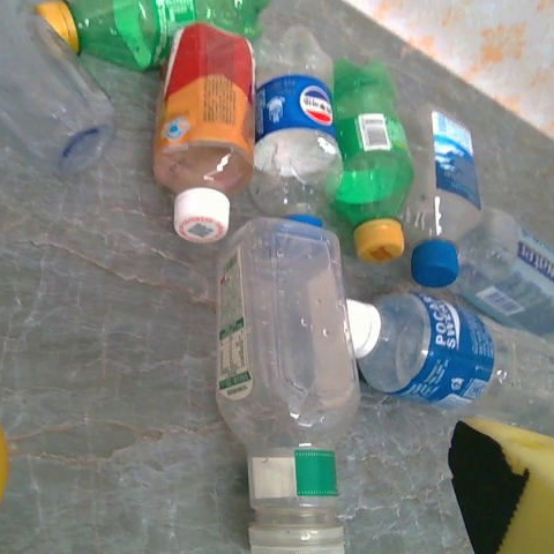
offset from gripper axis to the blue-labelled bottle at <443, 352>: 4.5 in right and 2.6 in down.
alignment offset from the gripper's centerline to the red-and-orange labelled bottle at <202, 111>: 0.5 in left and 1.8 in up.
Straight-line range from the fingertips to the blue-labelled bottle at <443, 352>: 7.3 in.
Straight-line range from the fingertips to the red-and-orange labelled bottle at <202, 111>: 7.8 in.
